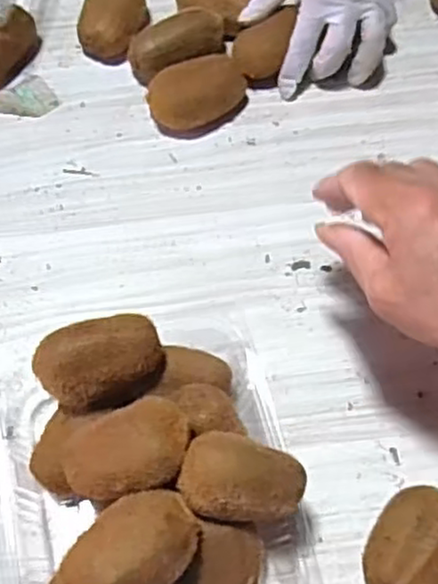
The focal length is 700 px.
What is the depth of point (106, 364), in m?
0.407
